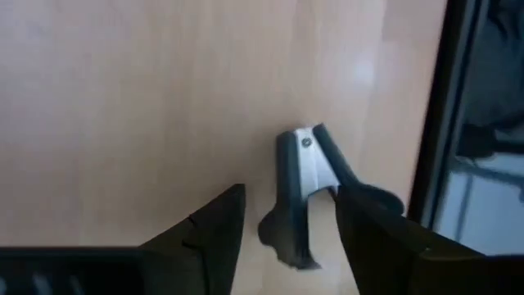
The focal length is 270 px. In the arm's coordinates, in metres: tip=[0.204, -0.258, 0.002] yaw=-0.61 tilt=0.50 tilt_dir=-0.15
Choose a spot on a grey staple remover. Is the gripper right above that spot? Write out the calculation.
Grey staple remover: pixel (302, 192)
Going straight down, the gripper lands at: (288, 196)
Error right in the image ≈ -0.001 m
Error up in the image ≈ 0.004 m
Image right, in the arm's axes = (cos(yaw), sin(yaw)) = (cos(-0.61), sin(-0.61)) = (0.820, -0.573)
Image up, in the arm's axes = (-sin(yaw), cos(yaw)) = (0.573, 0.820)
Move = error right × image right + error up × image up = -0.001 × (0.820, -0.573) + 0.004 × (0.573, 0.820) = (0.001, 0.004) m
Target = tip + move = (0.204, -0.258) + (0.001, 0.004) = (0.205, -0.254) m
Distance to move = √(0.001² + 0.004²) = 0.004 m
Lined up (within 0.02 m)? 0.004 < 0.02, so yes
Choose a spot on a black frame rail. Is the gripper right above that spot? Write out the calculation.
Black frame rail: pixel (438, 107)
Going straight down, the gripper lands at: (288, 196)
Error right in the image ≈ 0.107 m
Error up in the image ≈ 0.037 m
Image right, in the arm's axes = (cos(yaw), sin(yaw)) = (cos(-0.61), sin(-0.61)) = (0.820, -0.573)
Image up, in the arm's axes = (-sin(yaw), cos(yaw)) = (0.573, 0.820)
Move = error right × image right + error up × image up = 0.107 × (0.820, -0.573) + 0.037 × (0.573, 0.820) = (0.109, -0.031) m
Target = tip + move = (0.204, -0.258) + (0.109, -0.031) = (0.313, -0.289) m
Distance to move = √(0.109² + (-0.031)²) = 0.113 m
Lined up (within 0.02 m)? 0.113 ≥ 0.02, so no
